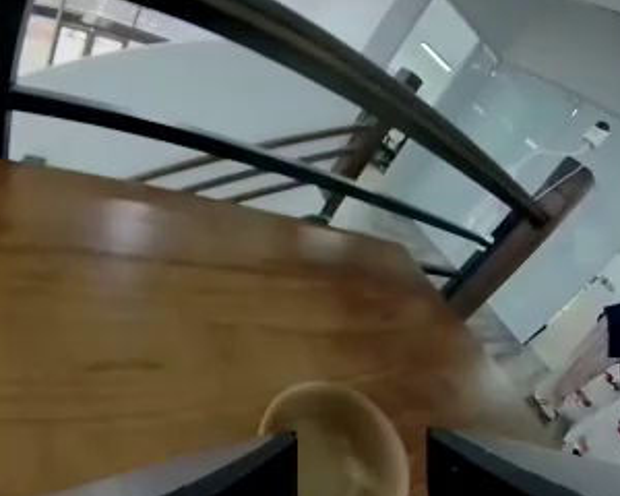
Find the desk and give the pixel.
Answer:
(13, 348)

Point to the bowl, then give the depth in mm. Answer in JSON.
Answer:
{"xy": [348, 476], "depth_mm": 210}

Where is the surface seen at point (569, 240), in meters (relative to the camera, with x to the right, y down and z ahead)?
(2.568, -0.124, 2.471)

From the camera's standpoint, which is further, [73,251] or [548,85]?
[548,85]

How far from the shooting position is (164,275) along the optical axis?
1.035 feet

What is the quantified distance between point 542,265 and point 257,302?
3.38 meters

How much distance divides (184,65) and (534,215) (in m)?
1.94

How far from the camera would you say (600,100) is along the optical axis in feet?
7.24

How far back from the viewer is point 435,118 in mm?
603

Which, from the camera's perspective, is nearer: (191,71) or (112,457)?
(112,457)

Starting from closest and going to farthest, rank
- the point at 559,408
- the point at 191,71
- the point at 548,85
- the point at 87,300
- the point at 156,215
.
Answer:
the point at 87,300, the point at 156,215, the point at 191,71, the point at 559,408, the point at 548,85

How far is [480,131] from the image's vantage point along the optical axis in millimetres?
3460

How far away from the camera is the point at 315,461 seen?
0.702 feet

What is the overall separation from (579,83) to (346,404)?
3959 mm

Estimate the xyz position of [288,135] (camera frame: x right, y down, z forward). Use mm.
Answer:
(-158, -767, 2096)

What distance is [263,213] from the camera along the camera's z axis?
512 millimetres

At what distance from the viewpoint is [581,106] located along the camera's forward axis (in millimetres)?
2434

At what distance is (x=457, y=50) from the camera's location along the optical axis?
328.1 centimetres

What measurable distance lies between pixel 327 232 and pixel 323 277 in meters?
0.14
